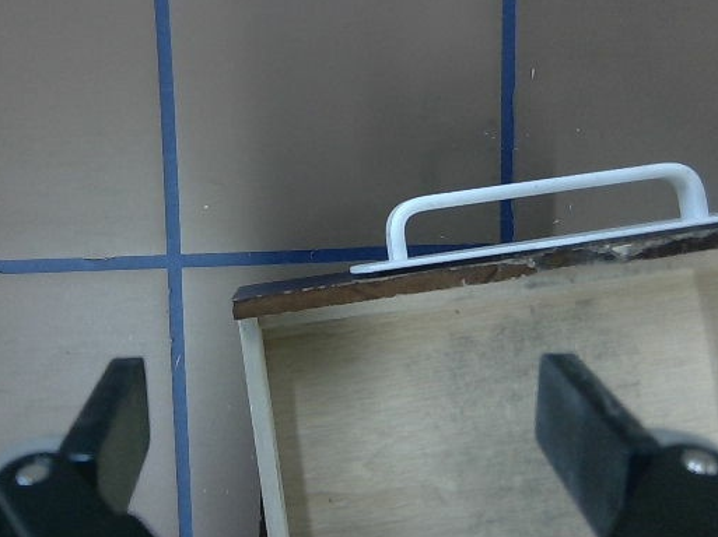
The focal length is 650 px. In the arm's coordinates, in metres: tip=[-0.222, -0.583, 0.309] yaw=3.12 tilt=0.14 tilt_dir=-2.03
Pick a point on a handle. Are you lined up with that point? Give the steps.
Handle: at (680, 176)
Spot straight below the gripper: (296, 222)
Offset right in the image ~ 0.193 m
Offset up in the image ~ 0.036 m
Image right, in the arm's axes = (cos(yaw), sin(yaw)) = (cos(3.12), sin(3.12)) = (-1.000, 0.022)
Image up, in the arm's axes = (-sin(yaw), cos(yaw)) = (-0.022, -1.000)
Move = offset right * image right + offset up * image up = 0.193 * (-1.000, 0.022) + 0.036 * (-0.022, -1.000) = (-0.194, -0.032) m
New position = tip + move = (-0.222, -0.583) + (-0.194, -0.032) = (-0.416, -0.615) m
Length of the move = sqrt((-0.194)**2 + (-0.032)**2) = 0.197 m
Lined up (within 0.02 m)? 0.197 >= 0.02, so no
